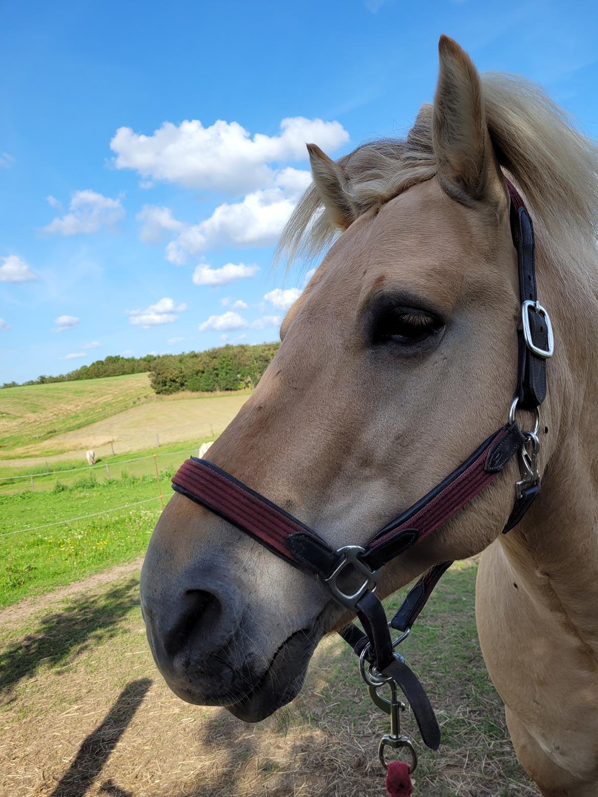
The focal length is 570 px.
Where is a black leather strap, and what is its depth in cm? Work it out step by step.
Location: (536, 321)
Edge pixels: (522, 205), (533, 407)
Span in the image = sqrt((533 - 522)^2 + (407 - 205)^2) = 202 px
Actual span ≈ 15.8 cm
Distance = focal length * actual span / span in the image = 570 * 15.8 / 202 = 44.6 cm
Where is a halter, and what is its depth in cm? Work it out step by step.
Location: (407, 524)
Edge pixels: (344, 639), (531, 223)
Span in the image = sqrt((531 - 344)^2 + (639 - 223)^2) = 456 px
Actual span ≈ 34.4 cm
Distance = focal length * actual span / span in the image = 570 * 34.4 / 456 = 43.0 cm
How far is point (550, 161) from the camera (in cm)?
47.6
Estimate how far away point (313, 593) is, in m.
0.421
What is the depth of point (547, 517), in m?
0.497
